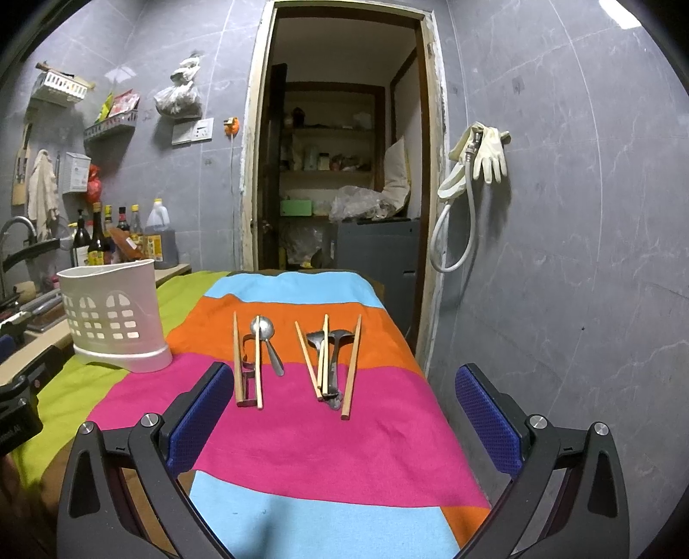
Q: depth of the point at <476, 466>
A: ~75.4 centimetres
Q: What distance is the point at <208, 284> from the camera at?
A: ~56.0 centimetres
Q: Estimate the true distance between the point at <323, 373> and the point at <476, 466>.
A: ~94.4 centimetres
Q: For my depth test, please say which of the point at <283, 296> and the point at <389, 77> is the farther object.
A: The point at <389, 77>
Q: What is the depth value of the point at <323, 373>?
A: ~27.1 centimetres
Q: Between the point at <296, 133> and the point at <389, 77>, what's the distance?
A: ~96.2 centimetres
